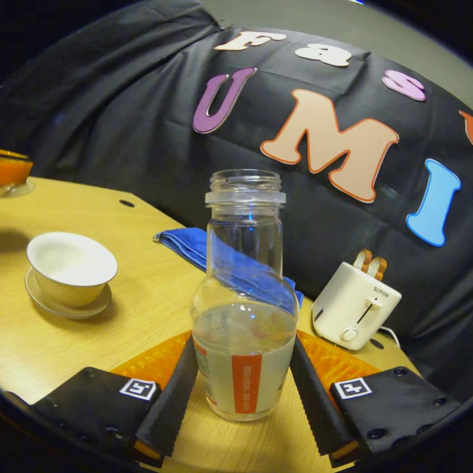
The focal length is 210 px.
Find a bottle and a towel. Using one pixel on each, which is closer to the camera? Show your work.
Bottle: pixel (244, 304), depth ~ 9.6 cm
Towel: pixel (183, 240), depth ~ 50.9 cm
Compare the depths: 9.6 < 50.9
Closer: bottle
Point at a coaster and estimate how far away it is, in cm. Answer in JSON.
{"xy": [102, 303], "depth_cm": 17.3}
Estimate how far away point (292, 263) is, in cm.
62.1
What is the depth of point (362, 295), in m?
0.337
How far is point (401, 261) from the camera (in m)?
0.521
